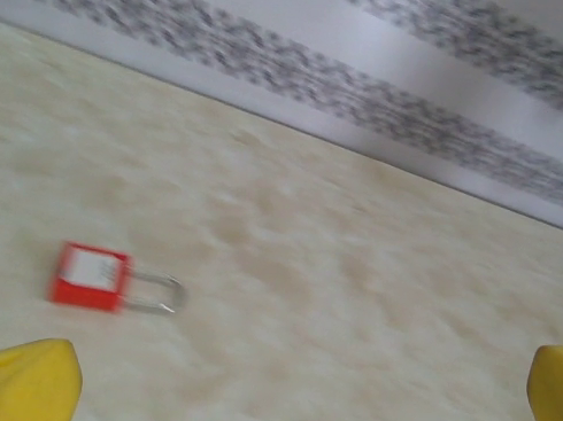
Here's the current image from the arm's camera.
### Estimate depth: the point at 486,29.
50.4 centimetres.

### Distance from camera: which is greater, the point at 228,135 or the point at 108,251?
The point at 228,135.

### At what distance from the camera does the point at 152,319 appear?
33.1 centimetres.

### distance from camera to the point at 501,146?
62.7 centimetres.

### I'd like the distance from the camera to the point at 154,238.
37.9 centimetres.

